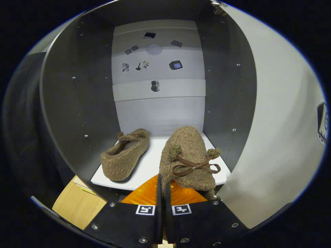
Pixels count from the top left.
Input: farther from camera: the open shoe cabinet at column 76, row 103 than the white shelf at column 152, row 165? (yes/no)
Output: No
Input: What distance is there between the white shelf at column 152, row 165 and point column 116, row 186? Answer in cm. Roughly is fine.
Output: 11 cm
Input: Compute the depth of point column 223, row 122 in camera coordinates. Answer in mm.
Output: 283 mm
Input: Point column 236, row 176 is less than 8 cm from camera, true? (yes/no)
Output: No
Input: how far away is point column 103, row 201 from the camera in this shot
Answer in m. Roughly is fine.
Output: 0.38 m
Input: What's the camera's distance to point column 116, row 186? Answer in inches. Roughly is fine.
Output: 8 in
